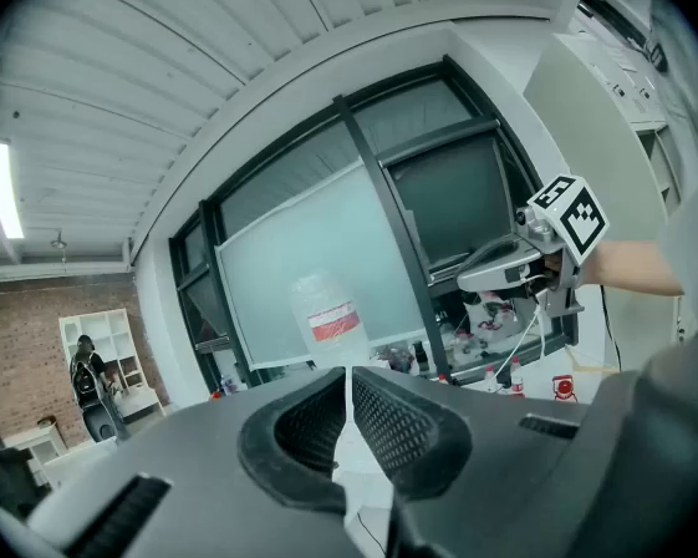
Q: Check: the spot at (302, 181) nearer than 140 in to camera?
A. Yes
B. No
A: A
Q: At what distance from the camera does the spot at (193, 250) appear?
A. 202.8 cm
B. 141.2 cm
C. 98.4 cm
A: A
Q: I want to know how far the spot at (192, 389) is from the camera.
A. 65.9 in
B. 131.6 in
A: A
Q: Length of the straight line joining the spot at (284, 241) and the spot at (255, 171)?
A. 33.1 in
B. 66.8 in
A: A
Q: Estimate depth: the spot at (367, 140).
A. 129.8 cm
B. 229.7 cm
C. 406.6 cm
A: A
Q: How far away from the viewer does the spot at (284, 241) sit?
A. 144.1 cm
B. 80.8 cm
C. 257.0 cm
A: A
